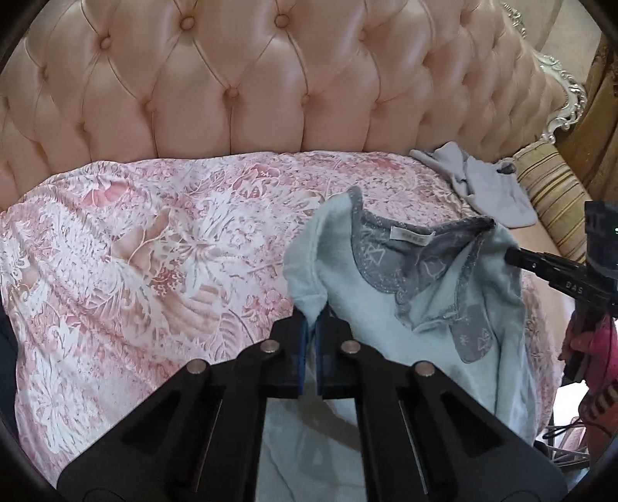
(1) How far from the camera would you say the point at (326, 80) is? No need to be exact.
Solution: 32 centimetres
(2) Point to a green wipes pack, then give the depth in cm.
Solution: no green wipes pack visible
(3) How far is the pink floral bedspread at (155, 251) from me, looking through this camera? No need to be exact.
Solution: 20 centimetres
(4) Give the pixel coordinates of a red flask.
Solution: not in this picture
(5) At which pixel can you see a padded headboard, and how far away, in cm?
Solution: (251, 77), 29 centimetres
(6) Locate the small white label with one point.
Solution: (411, 234)
